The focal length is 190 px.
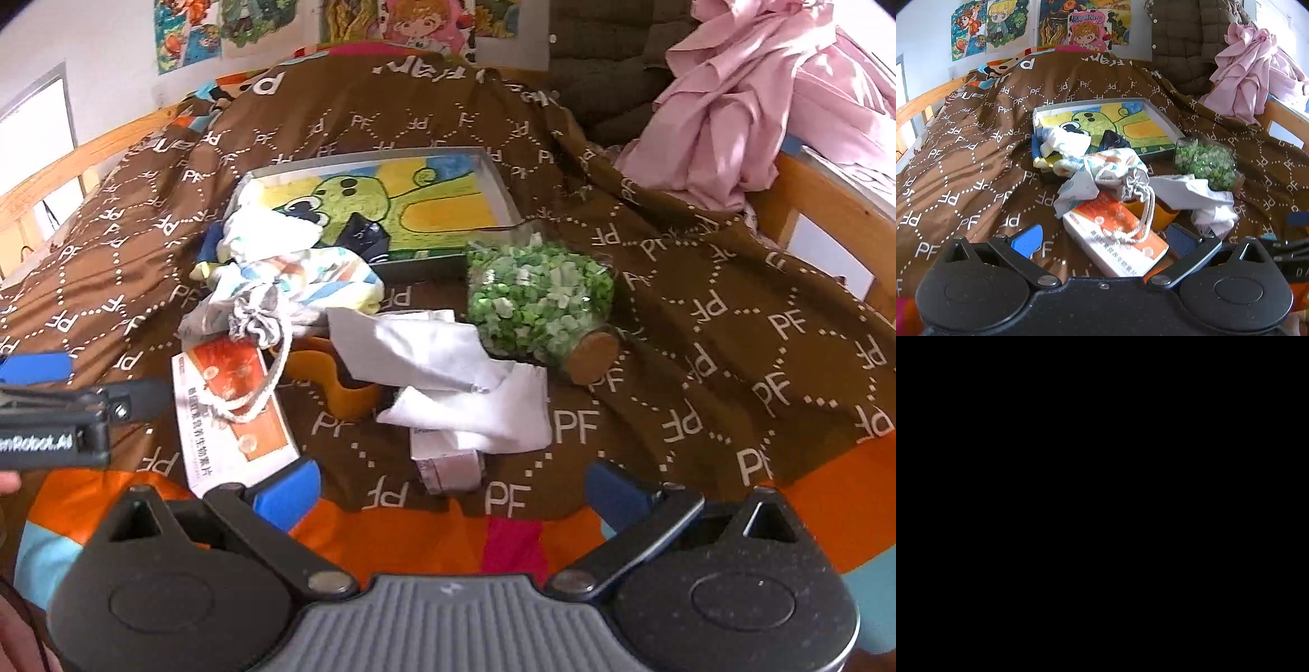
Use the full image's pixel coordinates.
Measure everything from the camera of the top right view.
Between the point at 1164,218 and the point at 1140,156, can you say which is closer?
the point at 1164,218

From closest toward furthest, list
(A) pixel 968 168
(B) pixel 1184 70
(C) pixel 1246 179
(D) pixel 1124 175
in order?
(D) pixel 1124 175, (A) pixel 968 168, (C) pixel 1246 179, (B) pixel 1184 70

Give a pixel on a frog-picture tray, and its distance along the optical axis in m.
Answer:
(1162, 124), 0.519 m

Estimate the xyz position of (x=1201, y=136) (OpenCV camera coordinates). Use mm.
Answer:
(232, -101, 419)

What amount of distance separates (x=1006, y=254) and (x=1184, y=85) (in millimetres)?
832

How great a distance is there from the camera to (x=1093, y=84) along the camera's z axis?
22.85 inches

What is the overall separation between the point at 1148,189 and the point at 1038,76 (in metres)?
0.543

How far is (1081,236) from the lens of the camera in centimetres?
23.0

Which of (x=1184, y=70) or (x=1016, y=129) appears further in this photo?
(x=1184, y=70)

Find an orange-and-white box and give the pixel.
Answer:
(1102, 245)

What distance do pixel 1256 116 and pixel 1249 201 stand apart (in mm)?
326

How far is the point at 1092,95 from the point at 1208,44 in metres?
0.507

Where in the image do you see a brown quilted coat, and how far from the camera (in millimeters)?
[1182,46], 637 millimeters

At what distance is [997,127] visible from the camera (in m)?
0.394

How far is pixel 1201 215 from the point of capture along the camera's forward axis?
0.255m

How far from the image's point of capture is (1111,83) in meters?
0.592

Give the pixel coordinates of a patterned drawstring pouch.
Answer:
(1115, 170)

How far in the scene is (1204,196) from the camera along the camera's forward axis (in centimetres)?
25.1

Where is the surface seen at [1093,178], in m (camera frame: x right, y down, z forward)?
(-0.016, 0.000, 0.264)

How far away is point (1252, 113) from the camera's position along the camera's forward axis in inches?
15.93

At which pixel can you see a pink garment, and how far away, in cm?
(1252, 77), 39.1 cm

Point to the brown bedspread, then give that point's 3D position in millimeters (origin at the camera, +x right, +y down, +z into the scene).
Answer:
(973, 160), at (-251, -35, 307)

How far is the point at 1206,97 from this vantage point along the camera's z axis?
0.548 m
